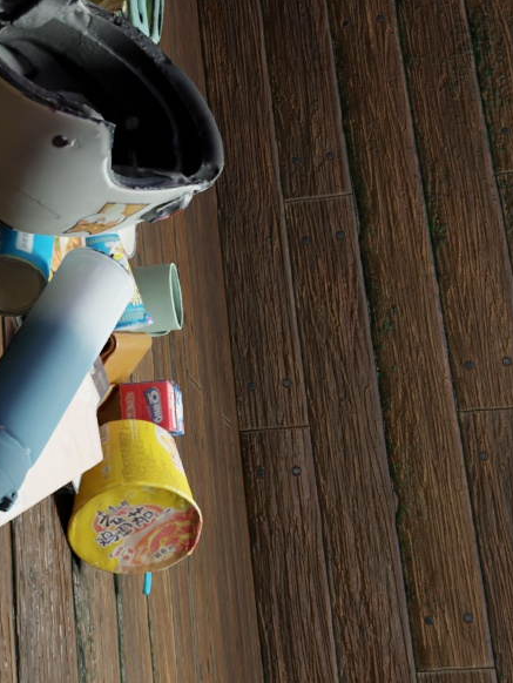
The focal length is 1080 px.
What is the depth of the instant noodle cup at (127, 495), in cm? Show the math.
Opposite edges: (134, 419), (134, 573)
Physical size parallel to the image plane ≈ 16.1 cm
Apparent size = 573 - 419 = 154 px
Depth = focal length * physical size / apparent size = 1080 * 16.1 / 154 = 112.9 cm
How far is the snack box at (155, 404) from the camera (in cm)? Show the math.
Opposite edges: (121, 408), (183, 408)
Physical size parallel to the image plane ≈ 7.3 cm
Apparent size = 183 - 121 = 62 px
Depth = focal length * physical size / apparent size = 1080 * 7.3 / 62 = 127.2 cm
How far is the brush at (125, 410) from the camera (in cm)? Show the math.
Opposite edges: (145, 391), (143, 594)
Physical size parallel to the image plane ≈ 24.4 cm
Apparent size = sqrt((145 - 143)^2 + (594 - 391)^2) = 203 px
Depth = focal length * physical size / apparent size = 1080 * 24.4 / 203 = 129.8 cm
